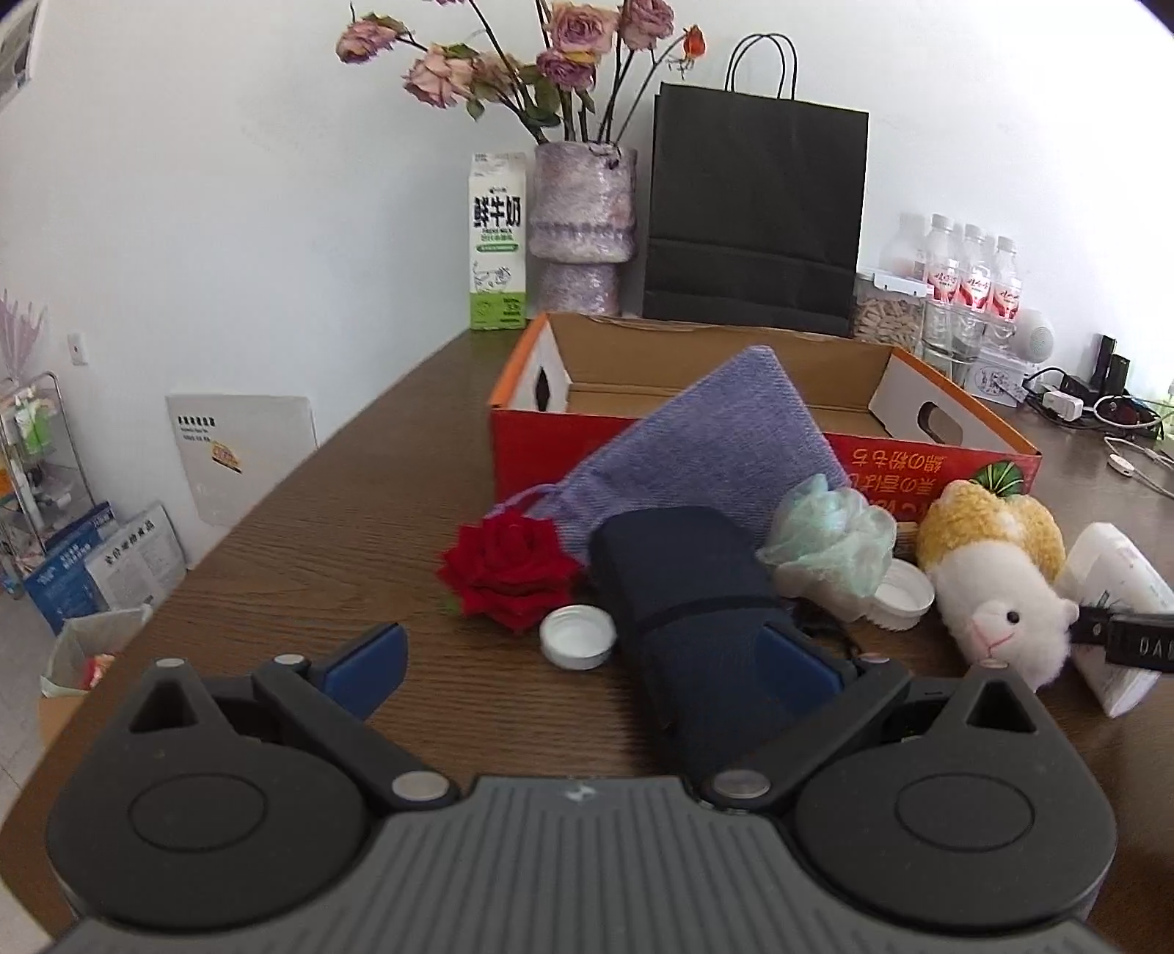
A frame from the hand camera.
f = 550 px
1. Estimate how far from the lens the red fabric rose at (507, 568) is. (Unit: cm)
22.5 centimeters
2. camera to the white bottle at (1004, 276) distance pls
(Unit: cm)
57.7 centimeters
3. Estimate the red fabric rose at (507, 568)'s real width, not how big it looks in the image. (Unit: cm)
5.0 centimeters
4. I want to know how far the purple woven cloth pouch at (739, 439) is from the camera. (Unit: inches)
9.5 inches
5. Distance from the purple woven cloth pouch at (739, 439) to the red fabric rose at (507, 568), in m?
0.118 meters
